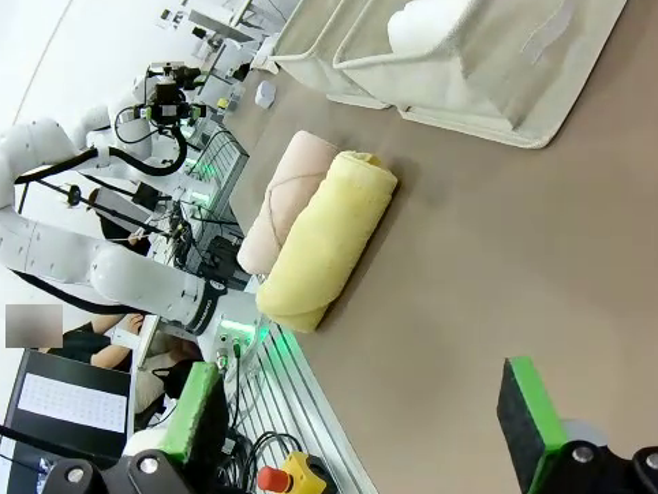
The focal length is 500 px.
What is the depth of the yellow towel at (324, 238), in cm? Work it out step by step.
Actual size ≈ 8.4 cm
Endpoints: (294, 222), (358, 256)
Apparent size = √((358 - 294)² + (256 - 222)²) = 72 px
Depth = focal length × actual size / apparent size = 500 × 8.4 / 72 = 58.3 cm
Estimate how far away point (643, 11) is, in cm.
35.5
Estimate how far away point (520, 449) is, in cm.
11.1
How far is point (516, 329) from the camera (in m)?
0.356
